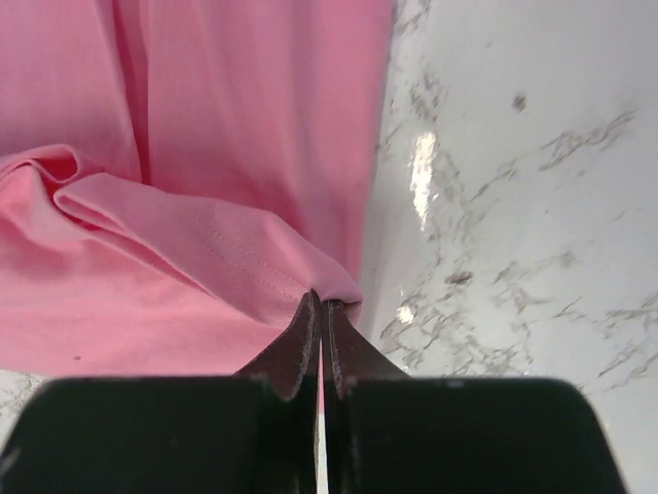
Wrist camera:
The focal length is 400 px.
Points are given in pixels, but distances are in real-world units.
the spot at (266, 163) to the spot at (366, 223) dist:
5.4 centimetres
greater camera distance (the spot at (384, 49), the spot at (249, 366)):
The spot at (384, 49)
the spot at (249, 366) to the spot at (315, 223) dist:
10.0 centimetres
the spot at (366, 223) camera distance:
19.2 centimetres
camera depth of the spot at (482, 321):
20.7 centimetres
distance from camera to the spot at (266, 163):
17.5 centimetres
